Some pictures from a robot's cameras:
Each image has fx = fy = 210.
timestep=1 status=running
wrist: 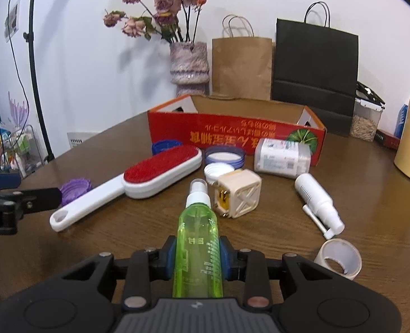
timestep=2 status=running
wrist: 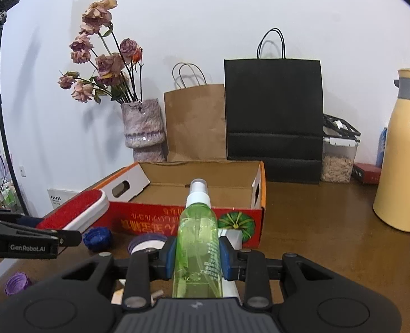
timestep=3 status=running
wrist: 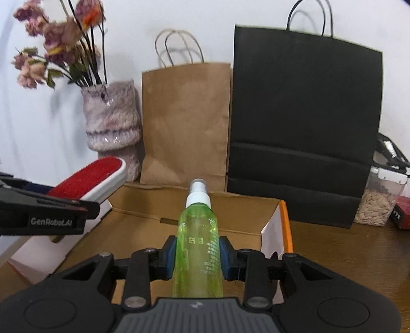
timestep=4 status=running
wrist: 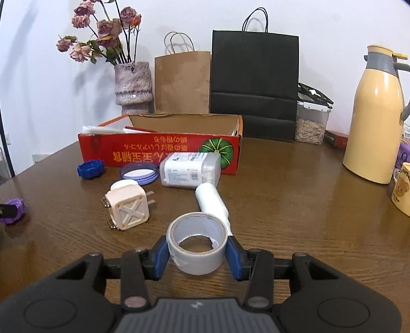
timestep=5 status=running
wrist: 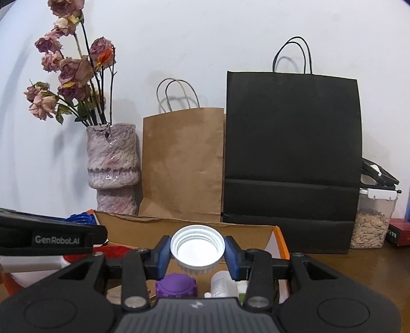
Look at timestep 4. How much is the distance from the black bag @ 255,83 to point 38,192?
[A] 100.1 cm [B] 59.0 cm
B

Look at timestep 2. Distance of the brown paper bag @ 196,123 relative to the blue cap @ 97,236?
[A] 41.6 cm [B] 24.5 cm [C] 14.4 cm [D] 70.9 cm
A

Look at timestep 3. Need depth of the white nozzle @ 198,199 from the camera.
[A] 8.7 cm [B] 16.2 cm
B

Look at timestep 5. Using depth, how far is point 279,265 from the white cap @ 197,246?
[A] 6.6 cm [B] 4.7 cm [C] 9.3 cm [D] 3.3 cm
A

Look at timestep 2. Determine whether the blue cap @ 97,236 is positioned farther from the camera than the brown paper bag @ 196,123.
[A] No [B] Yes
A

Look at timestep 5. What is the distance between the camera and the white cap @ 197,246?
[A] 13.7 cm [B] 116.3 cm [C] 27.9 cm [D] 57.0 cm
A

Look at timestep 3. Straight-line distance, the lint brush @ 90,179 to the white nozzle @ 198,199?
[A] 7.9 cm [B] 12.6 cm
B

